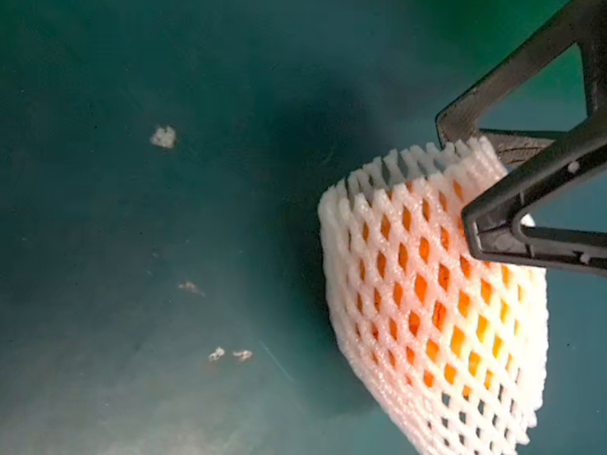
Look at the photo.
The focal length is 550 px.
- depth of the spot at pixel <553, 171>
- The depth of the spot at pixel <553, 171> is 5.1 inches.
- what depth is the spot at pixel <278, 302> at
- The spot at pixel <278, 302> has a depth from the camera of 7.1 inches.
- Looking at this photo, what's the depth of the spot at pixel <567, 149>?
- Along the camera's viewing axis, the spot at pixel <567, 149> is 5.0 inches out.
